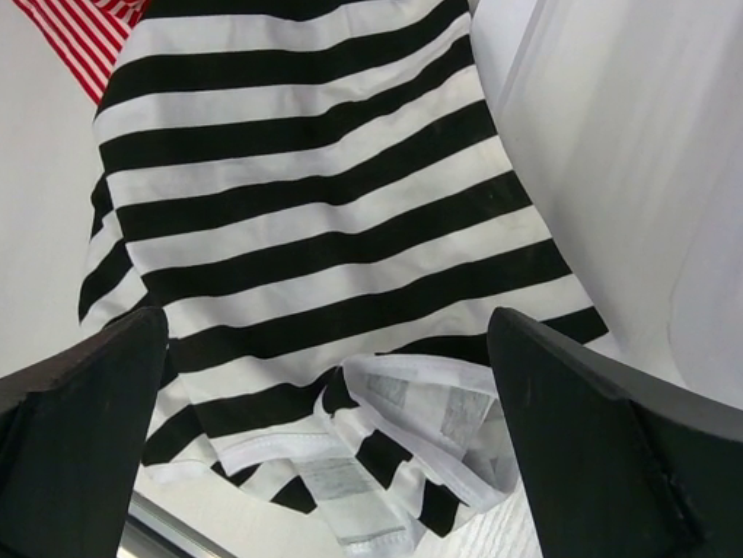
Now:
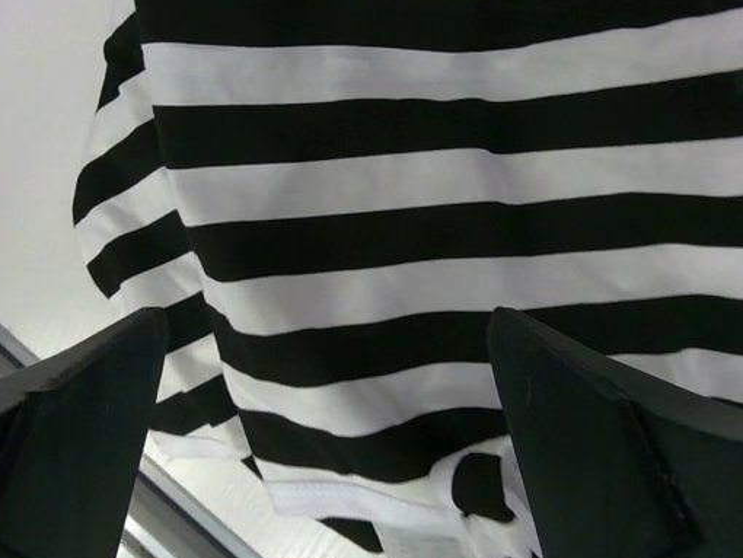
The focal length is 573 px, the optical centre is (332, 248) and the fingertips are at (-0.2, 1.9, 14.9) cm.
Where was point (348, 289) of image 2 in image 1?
[249, 301]
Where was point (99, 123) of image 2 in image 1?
[92, 247]
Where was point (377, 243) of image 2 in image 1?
[264, 270]
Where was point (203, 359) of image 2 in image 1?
[175, 395]
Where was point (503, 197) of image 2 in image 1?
[339, 228]
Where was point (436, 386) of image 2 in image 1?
[321, 360]
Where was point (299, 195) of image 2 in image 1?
[210, 249]
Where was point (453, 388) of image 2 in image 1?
[333, 359]
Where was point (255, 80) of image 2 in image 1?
[174, 185]
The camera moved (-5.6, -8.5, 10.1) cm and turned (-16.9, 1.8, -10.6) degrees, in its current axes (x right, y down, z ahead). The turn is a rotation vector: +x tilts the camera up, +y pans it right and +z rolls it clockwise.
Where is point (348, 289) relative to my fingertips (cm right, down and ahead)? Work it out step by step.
Same point in image 1: (249, 301)
Lens distortion: small
Without the rotation = (249, 301) rotated by (16.9, -1.8, 10.6) degrees = (236, 112)
Parallax in y = 112 - 289 = -177 px
Pixels from centre = 112 - 248 = -136 px
Depth = (focal length * move down - pixels from centre * move ahead) / parallax = (573 * (-8.5) - (-136) * 10.1) / (-177) = (-4870.5 - (-1373.6)) / (-177) = -3496.9 / (-177) = 19.8 cm
Right of the camera = (x - centre x) * depth / focal length = (348 - 332) * 19.8 / 573 = 0.6 cm
Down from the camera = (y - centre y) * depth / focal length = (289 - 248) * 19.8 / 573 = 1.4 cm
Offset = (right, down, depth) - fingertips = (0.6, 1.4, 19.8) - (-0.2, 1.9, 14.9) = (0.8, -0.5, 4.9) cm
If I closed now, would that point be between the fingertips? no
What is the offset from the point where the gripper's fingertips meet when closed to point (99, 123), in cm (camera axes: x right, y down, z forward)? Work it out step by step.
Same point in image 1: (92, 247)
Lens distortion: small
Without the rotation = (92, 247) rotated by (16.9, -1.8, 10.6) degrees = (77, 22)
Parallax in y = 22 - 123 = -101 px
Pixels from centre = 22 - 248 = -226 px
Depth = (focal length * move down - pixels from centre * move ahead) / parallax = (573 * (-8.5) - (-226) * 10.1) / (-101) = (-4870.5 - (-2282.6)) / (-101) = -2587.9 / (-101) = 25.6 cm
Right of the camera = (x - centre x) * depth / focal length = (99 - 332) * 25.6 / 573 = -10.4 cm
Down from the camera = (y - centre y) * depth / focal length = (123 - 248) * 25.6 / 573 = -5.6 cm
Offset = (right, down, depth) - fingertips = (-10.4, -5.6, 25.6) - (-0.2, 1.9, 14.9) = (-10.2, -7.5, 10.7) cm
If I closed now, would that point be between the fingertips? no
